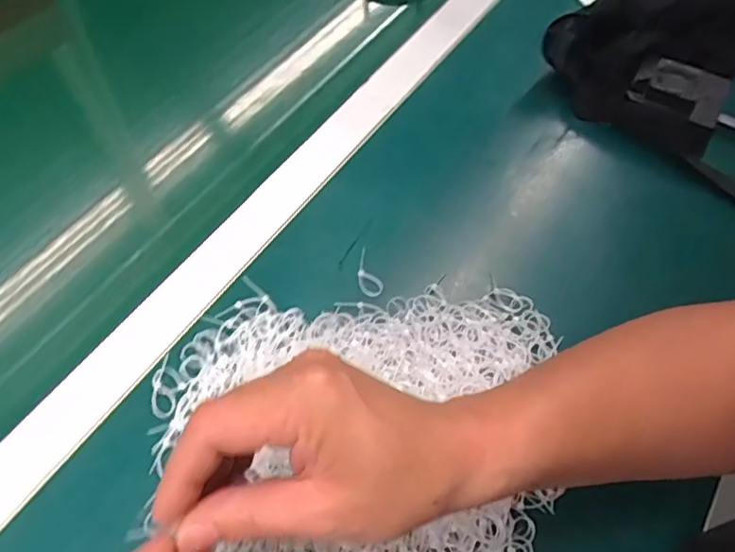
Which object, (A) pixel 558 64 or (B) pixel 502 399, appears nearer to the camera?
(B) pixel 502 399

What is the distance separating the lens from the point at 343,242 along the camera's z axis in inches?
17.81

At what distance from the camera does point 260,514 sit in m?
0.230

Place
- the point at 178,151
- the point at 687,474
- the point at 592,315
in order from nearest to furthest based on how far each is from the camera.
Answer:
the point at 687,474 → the point at 178,151 → the point at 592,315

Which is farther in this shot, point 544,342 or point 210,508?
point 544,342

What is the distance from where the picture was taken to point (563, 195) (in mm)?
501

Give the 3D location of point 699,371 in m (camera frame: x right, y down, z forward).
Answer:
(0.166, 0.048, 0.294)

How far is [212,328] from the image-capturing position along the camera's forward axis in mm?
403

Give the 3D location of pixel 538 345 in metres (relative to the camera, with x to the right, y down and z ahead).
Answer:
(0.116, 0.047, 0.399)

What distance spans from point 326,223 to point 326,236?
0.013 metres

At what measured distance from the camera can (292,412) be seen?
0.219 m

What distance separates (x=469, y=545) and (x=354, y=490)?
13.9 cm

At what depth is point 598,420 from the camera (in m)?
0.277

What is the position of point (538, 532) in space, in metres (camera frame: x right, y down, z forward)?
(0.101, 0.151, 0.345)

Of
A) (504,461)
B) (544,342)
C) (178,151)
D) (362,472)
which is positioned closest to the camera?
(362,472)

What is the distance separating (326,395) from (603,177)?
371 millimetres

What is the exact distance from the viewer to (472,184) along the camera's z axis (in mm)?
519

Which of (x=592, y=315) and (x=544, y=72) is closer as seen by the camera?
(x=544, y=72)

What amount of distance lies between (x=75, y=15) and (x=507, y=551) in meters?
0.742

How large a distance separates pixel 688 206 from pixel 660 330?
7.63 inches

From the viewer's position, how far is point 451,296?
428 millimetres

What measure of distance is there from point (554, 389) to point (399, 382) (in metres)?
0.104

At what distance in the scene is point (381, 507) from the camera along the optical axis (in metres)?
0.229
